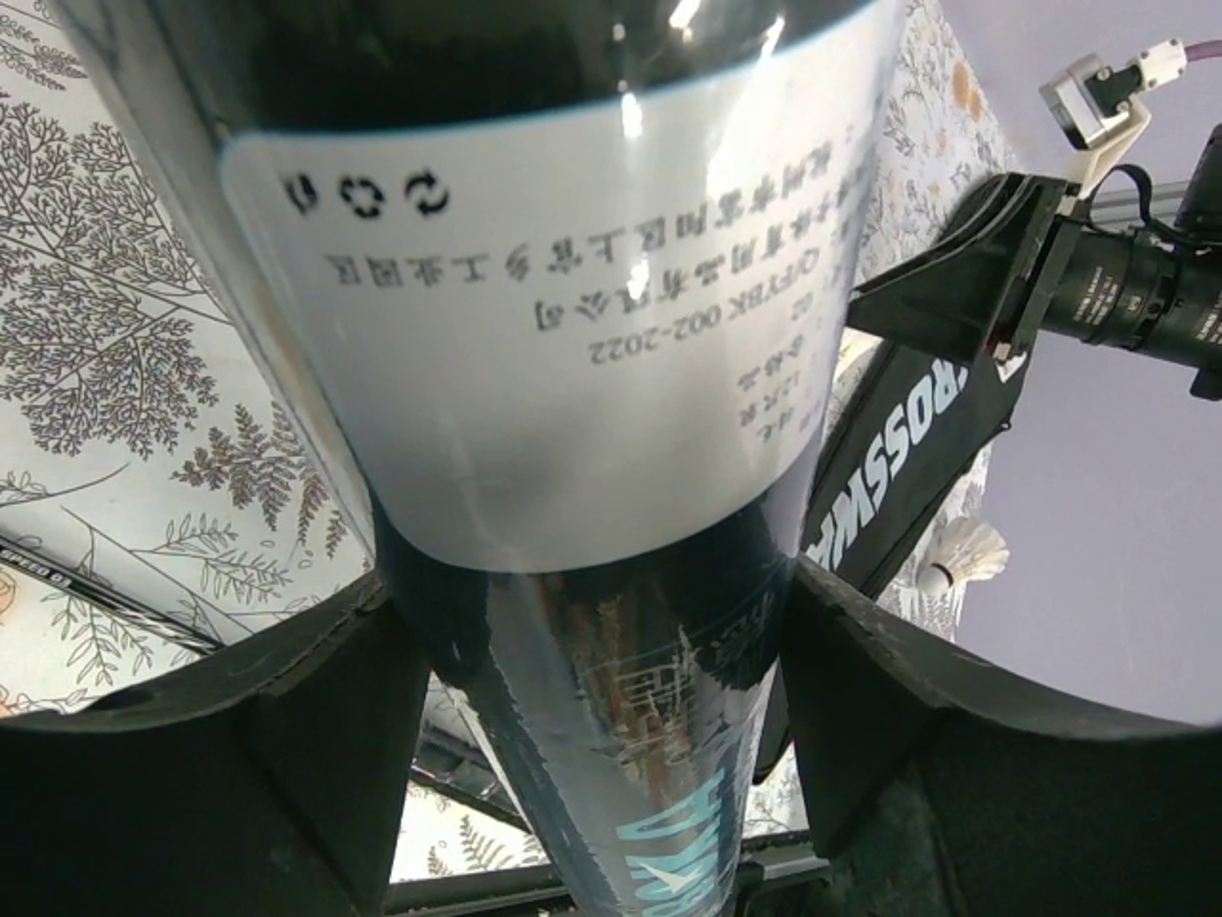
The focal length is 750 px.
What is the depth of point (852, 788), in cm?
9.4
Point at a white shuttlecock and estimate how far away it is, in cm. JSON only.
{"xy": [969, 549], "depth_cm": 72.3}
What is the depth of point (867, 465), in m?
0.603
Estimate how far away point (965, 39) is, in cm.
68.3
